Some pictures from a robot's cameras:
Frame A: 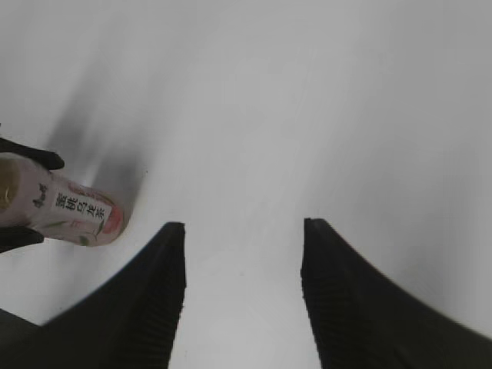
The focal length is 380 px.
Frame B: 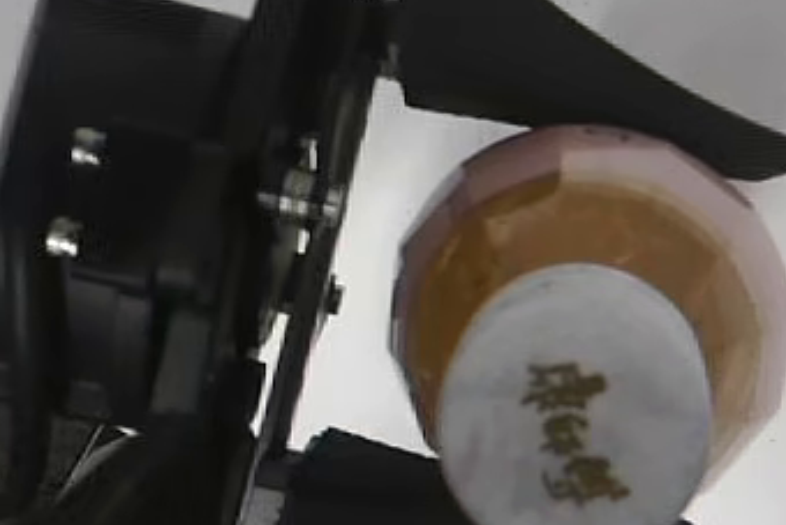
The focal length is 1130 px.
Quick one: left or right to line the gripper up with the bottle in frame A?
Left
